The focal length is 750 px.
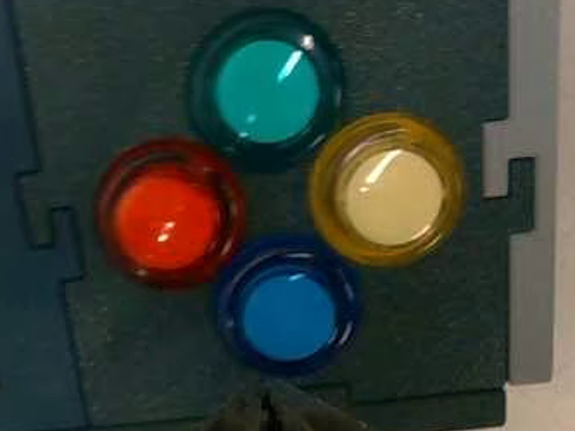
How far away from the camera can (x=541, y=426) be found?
283 millimetres

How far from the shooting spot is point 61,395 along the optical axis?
0.565 ft

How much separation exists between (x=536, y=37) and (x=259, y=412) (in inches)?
3.88

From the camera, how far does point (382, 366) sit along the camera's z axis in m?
0.177

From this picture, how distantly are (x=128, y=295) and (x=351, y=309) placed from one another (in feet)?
0.166

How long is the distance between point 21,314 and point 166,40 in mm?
70

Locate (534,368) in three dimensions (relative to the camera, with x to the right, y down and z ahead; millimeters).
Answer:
(58, 36, 180)

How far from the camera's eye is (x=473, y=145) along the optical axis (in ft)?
0.549

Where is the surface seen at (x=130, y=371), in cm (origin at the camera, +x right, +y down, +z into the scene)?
(-3.7, 3.7, 17.2)

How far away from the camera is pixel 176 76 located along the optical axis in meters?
0.159

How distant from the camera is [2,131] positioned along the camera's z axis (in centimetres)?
15.8

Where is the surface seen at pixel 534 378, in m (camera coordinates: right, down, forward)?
(0.058, 0.039, 0.181)

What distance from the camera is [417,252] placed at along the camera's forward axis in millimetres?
167

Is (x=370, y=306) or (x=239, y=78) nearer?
(x=239, y=78)

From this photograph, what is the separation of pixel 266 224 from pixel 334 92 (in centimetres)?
3.3

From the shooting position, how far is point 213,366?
17.4 cm

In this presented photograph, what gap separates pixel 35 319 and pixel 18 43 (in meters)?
0.061

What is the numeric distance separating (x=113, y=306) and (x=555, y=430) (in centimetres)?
19.1

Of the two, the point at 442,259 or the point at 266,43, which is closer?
the point at 266,43

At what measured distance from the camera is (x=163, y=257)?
15.8 centimetres
